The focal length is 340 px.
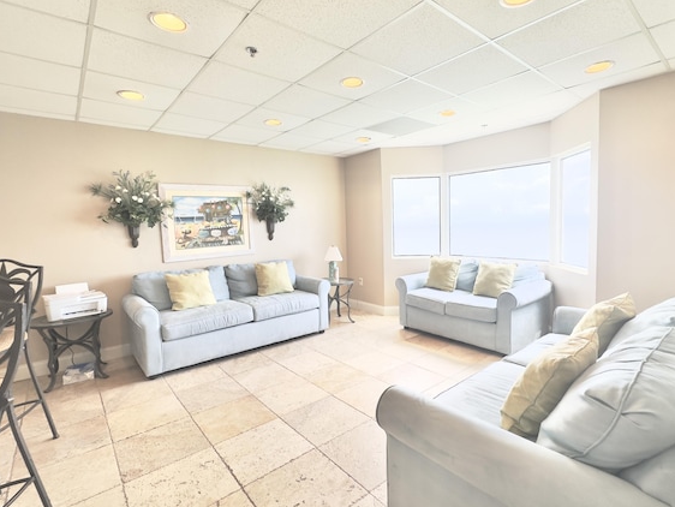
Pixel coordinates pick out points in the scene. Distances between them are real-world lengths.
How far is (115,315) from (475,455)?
4001 millimetres

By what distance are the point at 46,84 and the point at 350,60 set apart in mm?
2297

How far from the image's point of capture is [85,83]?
2588 mm

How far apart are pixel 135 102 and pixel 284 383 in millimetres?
2811

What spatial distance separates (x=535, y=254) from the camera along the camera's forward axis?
4193mm

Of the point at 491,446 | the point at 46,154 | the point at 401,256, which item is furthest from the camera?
the point at 401,256

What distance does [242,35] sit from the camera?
6.35ft

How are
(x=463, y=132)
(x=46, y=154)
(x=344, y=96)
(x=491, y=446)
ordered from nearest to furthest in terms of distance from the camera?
(x=491, y=446), (x=344, y=96), (x=46, y=154), (x=463, y=132)

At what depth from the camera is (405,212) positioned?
17.3 ft

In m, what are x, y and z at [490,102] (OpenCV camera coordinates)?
(1.46, -1.43, 3.09)

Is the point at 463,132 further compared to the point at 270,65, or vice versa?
the point at 463,132

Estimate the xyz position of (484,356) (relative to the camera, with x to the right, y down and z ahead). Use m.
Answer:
(1.57, 1.09, 3.52)

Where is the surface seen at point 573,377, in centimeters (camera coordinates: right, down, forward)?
(94, 49, 129)

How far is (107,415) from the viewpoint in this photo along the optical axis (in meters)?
2.72

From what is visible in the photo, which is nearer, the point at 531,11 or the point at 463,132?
the point at 531,11

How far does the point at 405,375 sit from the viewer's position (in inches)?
125

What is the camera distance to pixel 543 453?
1.02 m

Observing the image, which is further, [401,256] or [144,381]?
[401,256]

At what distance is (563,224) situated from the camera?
149 inches

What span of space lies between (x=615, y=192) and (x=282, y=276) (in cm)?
367

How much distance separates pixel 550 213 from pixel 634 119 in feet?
4.54

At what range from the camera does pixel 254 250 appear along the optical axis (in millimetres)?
4809

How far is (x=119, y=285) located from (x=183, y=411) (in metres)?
1.90
